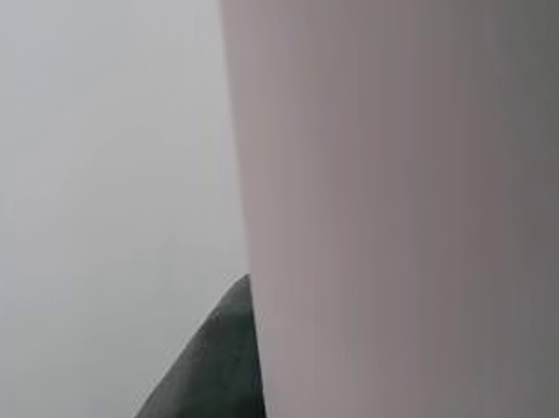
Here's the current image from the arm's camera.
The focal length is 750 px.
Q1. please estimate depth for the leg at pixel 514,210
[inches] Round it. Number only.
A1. 2

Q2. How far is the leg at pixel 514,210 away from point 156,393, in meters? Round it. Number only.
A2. 0.04

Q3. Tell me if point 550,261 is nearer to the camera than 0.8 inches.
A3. nope

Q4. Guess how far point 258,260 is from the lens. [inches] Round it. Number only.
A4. 2

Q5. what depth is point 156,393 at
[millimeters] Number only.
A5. 69

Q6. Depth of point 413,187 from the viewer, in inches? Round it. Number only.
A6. 2

